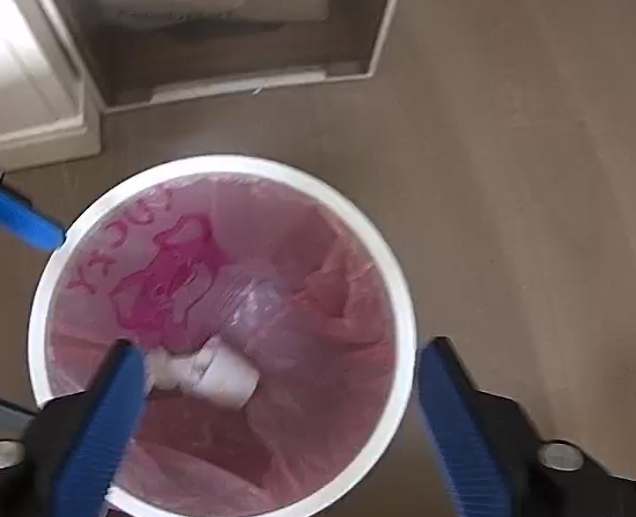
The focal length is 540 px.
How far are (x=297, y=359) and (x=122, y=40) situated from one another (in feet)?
1.51

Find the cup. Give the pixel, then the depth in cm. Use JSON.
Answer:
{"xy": [230, 378], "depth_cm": 43.2}

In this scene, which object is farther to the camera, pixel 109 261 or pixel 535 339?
pixel 535 339

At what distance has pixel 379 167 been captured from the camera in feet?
2.29

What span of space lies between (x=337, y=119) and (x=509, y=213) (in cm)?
26.4

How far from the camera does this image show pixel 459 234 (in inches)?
26.80

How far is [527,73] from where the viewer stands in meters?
0.76

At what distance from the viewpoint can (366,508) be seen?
0.58 meters

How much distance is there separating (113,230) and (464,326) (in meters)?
0.44

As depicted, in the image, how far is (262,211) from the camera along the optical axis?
0.42m

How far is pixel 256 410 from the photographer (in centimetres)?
49.6

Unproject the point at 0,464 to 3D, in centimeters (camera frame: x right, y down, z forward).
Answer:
(-5.1, 3.5, 7.3)

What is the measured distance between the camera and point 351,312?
0.41 meters

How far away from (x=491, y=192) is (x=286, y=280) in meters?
0.35

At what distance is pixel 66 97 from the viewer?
1.787 ft

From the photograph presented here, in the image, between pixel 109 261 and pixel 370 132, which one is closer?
pixel 109 261

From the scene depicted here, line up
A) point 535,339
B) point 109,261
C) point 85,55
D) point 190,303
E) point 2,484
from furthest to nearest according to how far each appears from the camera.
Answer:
point 535,339 > point 85,55 > point 190,303 > point 109,261 > point 2,484

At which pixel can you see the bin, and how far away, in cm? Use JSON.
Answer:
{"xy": [402, 334], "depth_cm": 35.5}

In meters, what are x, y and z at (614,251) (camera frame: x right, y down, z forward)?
(0.423, -0.003, 0.691)
